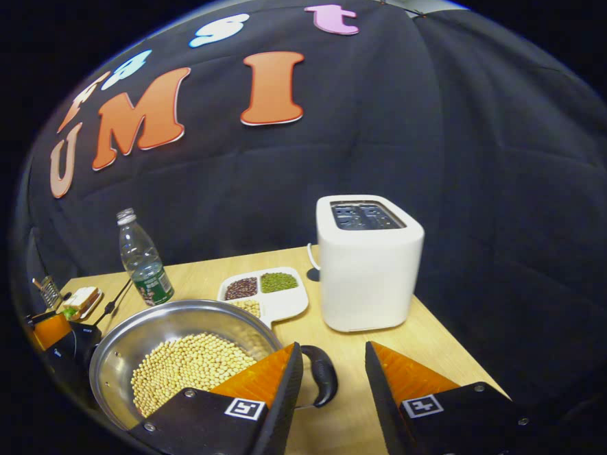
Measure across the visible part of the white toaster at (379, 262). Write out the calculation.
Physical span ≈ 11.1 cm
Edges: (319, 264), (420, 262)
Span in pixels = √((420 - 319)² + (264 - 262)²) = 101 px
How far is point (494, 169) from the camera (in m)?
0.44
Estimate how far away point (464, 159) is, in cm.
51.1
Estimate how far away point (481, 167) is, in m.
0.47
